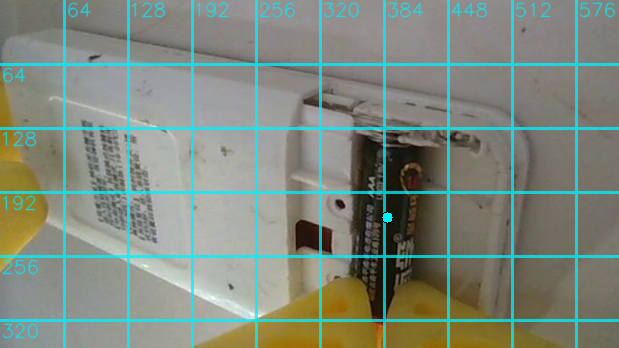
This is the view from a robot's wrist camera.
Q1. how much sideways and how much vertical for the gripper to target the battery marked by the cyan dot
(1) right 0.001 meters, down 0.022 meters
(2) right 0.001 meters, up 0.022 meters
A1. 2

